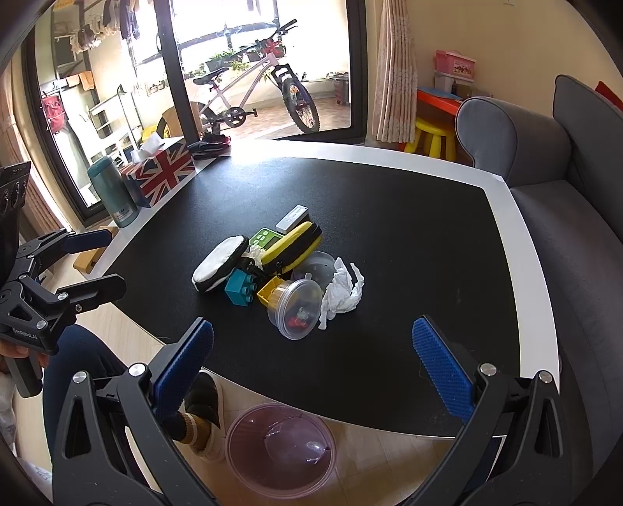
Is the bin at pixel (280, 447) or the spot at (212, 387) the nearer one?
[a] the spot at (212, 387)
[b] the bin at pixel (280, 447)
b
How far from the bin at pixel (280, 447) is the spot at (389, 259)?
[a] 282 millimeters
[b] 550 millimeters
b
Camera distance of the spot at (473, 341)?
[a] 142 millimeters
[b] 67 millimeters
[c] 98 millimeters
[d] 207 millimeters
d
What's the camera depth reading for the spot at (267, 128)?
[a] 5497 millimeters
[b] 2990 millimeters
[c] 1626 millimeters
c
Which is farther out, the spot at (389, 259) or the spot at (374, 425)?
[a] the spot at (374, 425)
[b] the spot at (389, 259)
b
